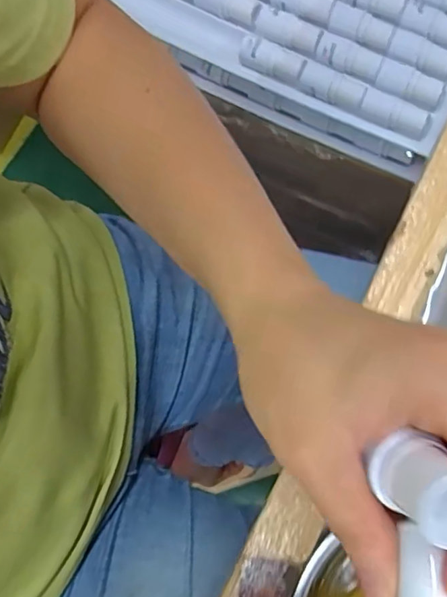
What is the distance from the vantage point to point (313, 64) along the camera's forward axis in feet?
1.51

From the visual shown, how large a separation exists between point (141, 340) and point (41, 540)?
0.14 metres

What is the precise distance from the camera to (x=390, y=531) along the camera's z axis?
0.16m

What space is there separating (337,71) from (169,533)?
0.40 metres

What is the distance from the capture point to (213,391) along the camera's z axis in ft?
1.47

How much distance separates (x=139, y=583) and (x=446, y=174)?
0.32 meters

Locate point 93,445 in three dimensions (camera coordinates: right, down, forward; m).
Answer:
(-0.076, 0.090, 0.338)

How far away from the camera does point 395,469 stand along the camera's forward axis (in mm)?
155

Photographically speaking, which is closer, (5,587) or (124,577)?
(5,587)

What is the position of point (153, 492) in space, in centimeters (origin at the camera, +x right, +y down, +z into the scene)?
(-5.1, 15.0, 41.7)

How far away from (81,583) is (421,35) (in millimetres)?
494

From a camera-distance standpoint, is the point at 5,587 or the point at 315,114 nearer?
the point at 5,587

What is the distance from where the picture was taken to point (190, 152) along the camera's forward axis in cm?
25.5

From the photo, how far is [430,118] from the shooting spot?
436 millimetres

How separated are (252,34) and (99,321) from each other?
0.29 m

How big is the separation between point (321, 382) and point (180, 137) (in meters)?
0.15

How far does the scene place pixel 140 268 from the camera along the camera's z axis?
1.402 feet

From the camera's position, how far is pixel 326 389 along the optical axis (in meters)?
0.16

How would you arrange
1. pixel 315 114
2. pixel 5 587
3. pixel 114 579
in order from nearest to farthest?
pixel 5 587 → pixel 114 579 → pixel 315 114

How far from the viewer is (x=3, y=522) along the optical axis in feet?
0.98

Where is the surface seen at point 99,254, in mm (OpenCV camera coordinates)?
(-85, -31, 406)

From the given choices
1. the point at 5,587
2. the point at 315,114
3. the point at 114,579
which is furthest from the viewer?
the point at 315,114

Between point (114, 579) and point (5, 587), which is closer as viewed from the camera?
point (5, 587)
